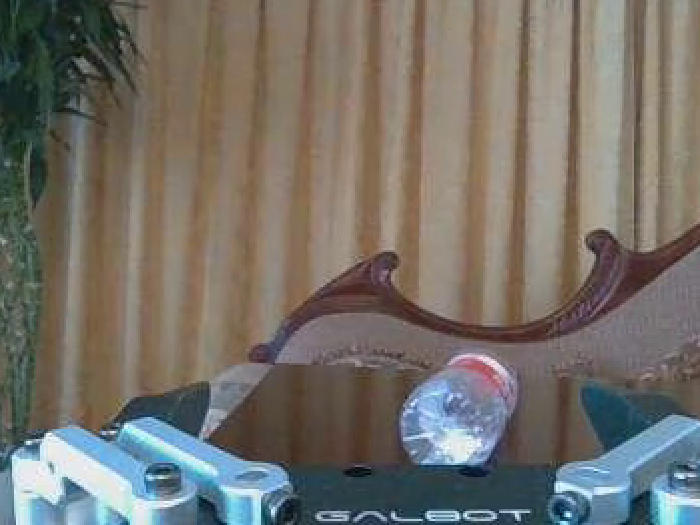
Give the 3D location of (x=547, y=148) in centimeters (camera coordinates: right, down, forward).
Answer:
(63.7, -36.8, 250.3)

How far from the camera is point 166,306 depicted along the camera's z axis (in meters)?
2.64

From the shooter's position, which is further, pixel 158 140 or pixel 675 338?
pixel 158 140

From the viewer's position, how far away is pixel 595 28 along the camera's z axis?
2470 millimetres

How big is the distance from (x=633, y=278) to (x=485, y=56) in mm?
918

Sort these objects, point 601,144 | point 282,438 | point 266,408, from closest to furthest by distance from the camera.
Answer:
1. point 282,438
2. point 266,408
3. point 601,144

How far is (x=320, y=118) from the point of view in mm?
2576

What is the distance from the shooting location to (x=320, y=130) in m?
2.58

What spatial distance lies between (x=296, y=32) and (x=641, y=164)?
3.973 feet

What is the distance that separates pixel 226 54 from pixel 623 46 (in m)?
1.29

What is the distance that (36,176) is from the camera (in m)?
2.13

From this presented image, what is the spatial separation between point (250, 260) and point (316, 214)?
0.27m

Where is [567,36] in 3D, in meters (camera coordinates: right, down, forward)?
(0.703, -0.729, 2.484)

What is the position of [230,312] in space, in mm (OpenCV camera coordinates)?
(-398, 163, 2642)

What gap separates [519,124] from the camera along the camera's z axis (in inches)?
99.64

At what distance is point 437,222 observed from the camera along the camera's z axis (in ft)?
8.40

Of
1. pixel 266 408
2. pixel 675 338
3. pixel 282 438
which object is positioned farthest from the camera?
pixel 675 338

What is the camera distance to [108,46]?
213.5cm

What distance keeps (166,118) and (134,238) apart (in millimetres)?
411

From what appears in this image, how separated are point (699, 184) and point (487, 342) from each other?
1070 mm

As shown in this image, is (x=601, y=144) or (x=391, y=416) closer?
(x=391, y=416)

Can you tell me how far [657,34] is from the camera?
2.50m

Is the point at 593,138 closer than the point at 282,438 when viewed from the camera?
No
